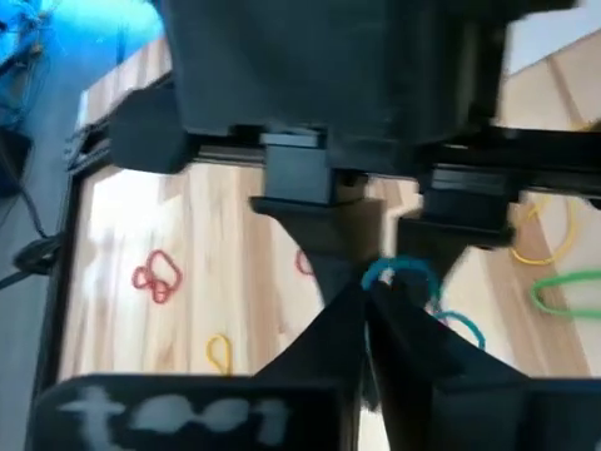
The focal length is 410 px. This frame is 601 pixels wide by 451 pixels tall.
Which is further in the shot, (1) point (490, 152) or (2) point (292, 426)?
(1) point (490, 152)

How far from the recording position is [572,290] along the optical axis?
0.234 metres

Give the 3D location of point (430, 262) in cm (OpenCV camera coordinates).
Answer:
(3.7, 1.1, 11.3)

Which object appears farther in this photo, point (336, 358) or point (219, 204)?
point (219, 204)

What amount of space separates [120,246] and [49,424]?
0.544 metres

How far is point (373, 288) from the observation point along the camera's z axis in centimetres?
9.9

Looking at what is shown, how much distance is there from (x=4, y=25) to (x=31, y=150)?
1718 mm

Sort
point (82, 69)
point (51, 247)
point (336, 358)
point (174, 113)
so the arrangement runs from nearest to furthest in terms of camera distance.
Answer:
point (336, 358)
point (174, 113)
point (51, 247)
point (82, 69)

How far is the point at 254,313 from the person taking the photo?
37.8 centimetres

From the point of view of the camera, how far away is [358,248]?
13.2cm

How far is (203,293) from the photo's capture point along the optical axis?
16.75 inches

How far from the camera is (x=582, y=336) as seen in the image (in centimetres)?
22.5

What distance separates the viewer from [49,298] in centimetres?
58.2

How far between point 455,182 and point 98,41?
3.617 m

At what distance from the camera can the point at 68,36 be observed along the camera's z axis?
3.487 m

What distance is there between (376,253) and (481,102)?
6.5 centimetres

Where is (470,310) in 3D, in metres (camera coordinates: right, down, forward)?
(0.116, 0.058, 0.267)

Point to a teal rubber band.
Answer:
(401, 272)
